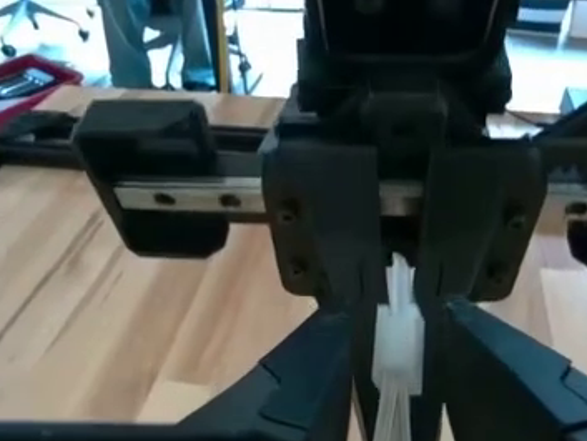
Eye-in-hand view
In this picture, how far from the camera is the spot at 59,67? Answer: 245.2 cm.
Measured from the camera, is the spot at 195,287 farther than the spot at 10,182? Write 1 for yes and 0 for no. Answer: 0
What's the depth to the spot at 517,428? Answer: 6.2 cm.
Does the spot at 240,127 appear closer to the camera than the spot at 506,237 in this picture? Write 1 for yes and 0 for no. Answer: 0
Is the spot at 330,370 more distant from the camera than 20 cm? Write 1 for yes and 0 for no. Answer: 0
